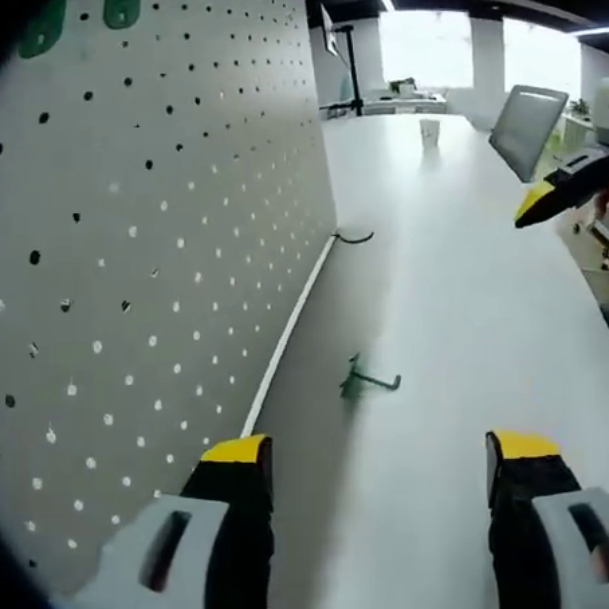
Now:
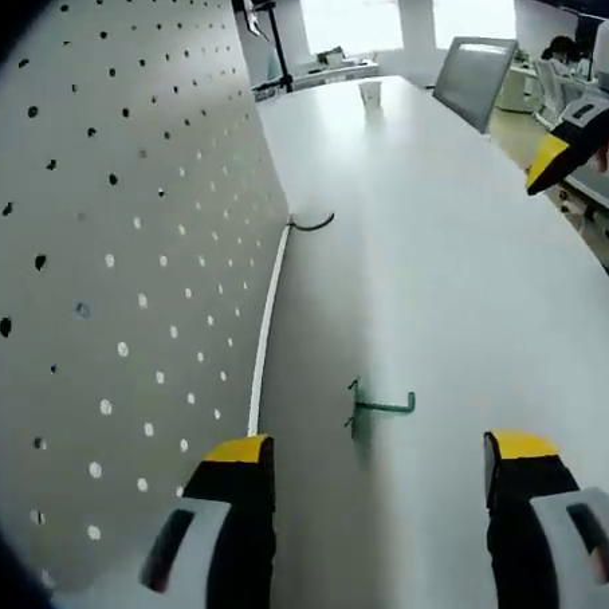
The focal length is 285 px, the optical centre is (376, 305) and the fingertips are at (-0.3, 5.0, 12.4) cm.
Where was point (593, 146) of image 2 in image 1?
[585, 193]
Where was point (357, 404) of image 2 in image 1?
[352, 373]
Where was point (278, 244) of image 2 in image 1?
[320, 252]
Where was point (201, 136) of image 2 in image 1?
[261, 136]
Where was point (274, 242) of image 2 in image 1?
[319, 246]
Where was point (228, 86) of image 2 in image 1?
[295, 96]
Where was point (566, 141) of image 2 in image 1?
[554, 185]
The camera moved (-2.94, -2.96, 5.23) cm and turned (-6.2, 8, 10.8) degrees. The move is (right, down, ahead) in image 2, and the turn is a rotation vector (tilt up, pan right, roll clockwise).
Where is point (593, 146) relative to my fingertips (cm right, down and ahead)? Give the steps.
In image 1: (585, 193)
Lens distortion: too large to triangulate
Estimated depth ≈ 13.7 cm
Right of the camera ≈ 15.8 cm
Down from the camera ≈ -11.6 cm
From the fingertips = (right, down, depth) − fingertips = (15.8, -11.6, 13.7) − (-0.3, 5.0, 12.4) = (16.1, -16.6, 1.3) cm
Would closing now pinch that exact spot? no
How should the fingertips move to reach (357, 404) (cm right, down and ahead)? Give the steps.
In image 1: (352, 373)
Lens distortion: small
Corrected for the turn = (352, 373) rotated by (6.2, -8, -10.8) degrees = (323, 349)
Disparity in y = 349 − 404 = -55 px
Pixels from centre = 349 − 305 = 44 px
Depth = (focal length × move down − pixels from centre × move ahead) ÷ disparity = (285 × (-2.96) − 44 × 5.23) ÷ (-55) = (-843.6 − 230.12) ÷ (-55) = -1073.72 ÷ (-55) = 19.5 cm
Right of the camera ≈ -1.4 cm
Down from the camera ≈ 7.1 cm
From the fingertips = (right, down, depth) − fingertips = (-1.4, 7.1, 19.5) − (-0.3, 5.0, 12.4) = (-1.1, 2.1, 7.1) cm
Would closing now pinch that exact spot? no
